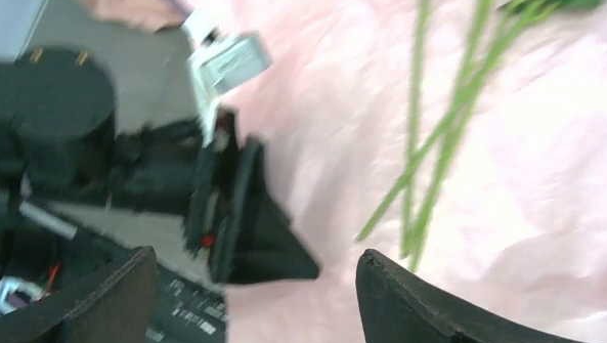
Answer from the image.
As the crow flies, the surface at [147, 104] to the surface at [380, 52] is 0.266 m.
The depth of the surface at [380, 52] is 0.435 m.
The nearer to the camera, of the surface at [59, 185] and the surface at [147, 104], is the surface at [59, 185].
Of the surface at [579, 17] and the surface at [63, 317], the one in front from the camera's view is the surface at [63, 317].
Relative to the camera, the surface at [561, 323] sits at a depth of 0.318 m.
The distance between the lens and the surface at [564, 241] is 0.344 m.
